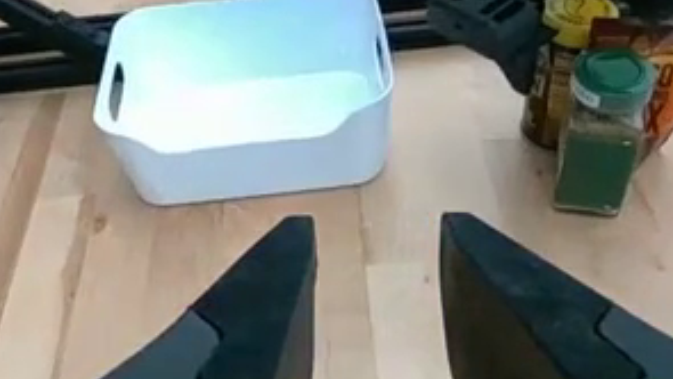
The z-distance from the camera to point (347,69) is 587 mm.
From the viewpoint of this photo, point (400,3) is 636 mm away.
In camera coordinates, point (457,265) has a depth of 95 mm.
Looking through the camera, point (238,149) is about 470 mm away.
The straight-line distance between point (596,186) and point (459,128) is 117 mm.
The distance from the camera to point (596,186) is 469 mm.
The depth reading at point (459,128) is 552 mm.
